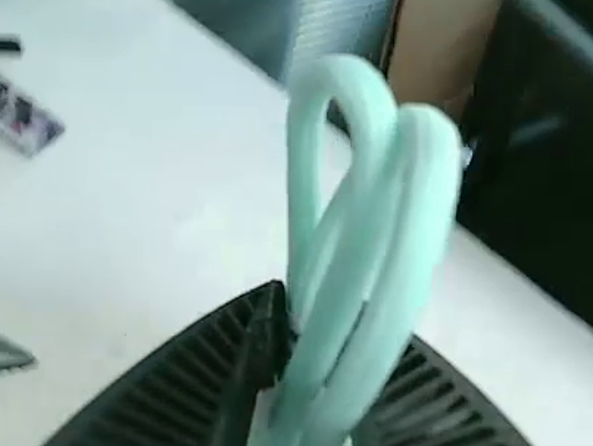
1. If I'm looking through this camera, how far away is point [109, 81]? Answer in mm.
663 mm
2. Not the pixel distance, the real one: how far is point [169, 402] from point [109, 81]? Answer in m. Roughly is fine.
0.61 m
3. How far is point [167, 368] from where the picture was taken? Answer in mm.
106 mm
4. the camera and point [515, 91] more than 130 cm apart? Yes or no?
No
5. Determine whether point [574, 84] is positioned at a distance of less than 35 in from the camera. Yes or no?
Yes
